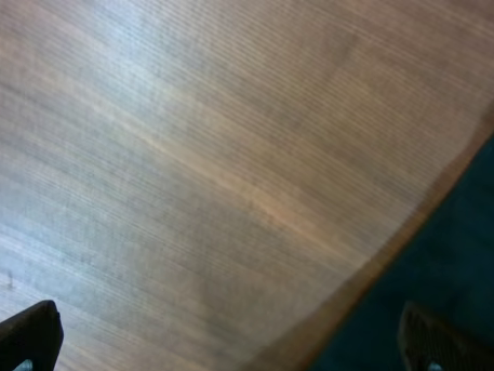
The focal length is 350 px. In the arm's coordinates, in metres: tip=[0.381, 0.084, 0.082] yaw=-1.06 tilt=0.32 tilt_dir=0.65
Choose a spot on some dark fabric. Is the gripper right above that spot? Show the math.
Dark fabric: at (485, 266)
Spot straight below the gripper: (239, 234)
Error right in the image: about 0.130 m
Error up in the image: about -0.015 m
Image right, in the arm's axes = (cos(yaw), sin(yaw)) = (cos(-1.06), sin(-1.06)) = (0.489, -0.872)
Image up, in the arm's axes = (-sin(yaw), cos(yaw)) = (0.872, 0.489)
Move = error right * image right + error up * image up = 0.130 * (0.489, -0.872) + (-0.015) * (0.872, 0.489) = (0.050, -0.121) m
Goal = tip + move = (0.381, 0.084) + (0.050, -0.121) = (0.431, -0.037) m
Distance to move = sqrt(0.050^2 + (-0.121)^2) = 0.131 m
Lined up (within 0.02 m)? 0.131 >= 0.02, so no
